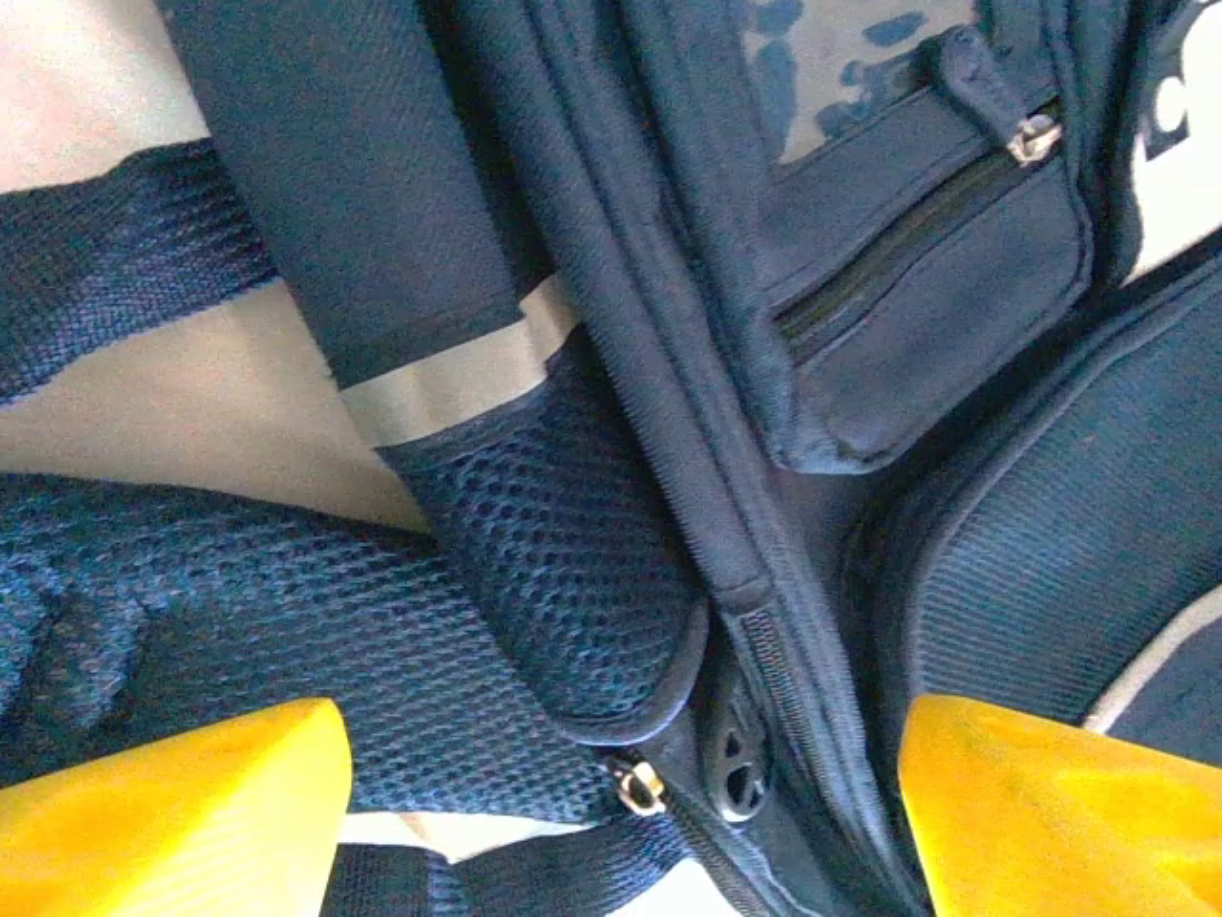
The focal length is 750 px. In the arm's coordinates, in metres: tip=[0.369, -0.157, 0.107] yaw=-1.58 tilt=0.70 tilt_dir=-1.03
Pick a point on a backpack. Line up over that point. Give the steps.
Backpack: pixel (770, 335)
Going straight down, the gripper lands at: (510, 654)
Offset right in the picture ≈ 0.055 m
Offset up in the picture ≈ 0.050 m
Picture right, in the arm's axes = (cos(yaw), sin(yaw)) = (cos(-1.58), sin(-1.58)) = (-0.009, -1.000)
Picture up, in the arm's axes = (-sin(yaw), cos(yaw)) = (1.000, -0.009)
Move = offset right · picture right + offset up · picture up = 0.055 · (-0.009, -1.000) + 0.050 · (1.000, -0.009) = (0.050, -0.055) m
Goal = tip + move = (0.369, -0.157) + (0.050, -0.055) = (0.419, -0.212) m
Distance to move = √(0.050² + (-0.055)²) = 0.074 m
Lined up to begin with (within 0.02 m)? 0.074 ≥ 0.02, so no
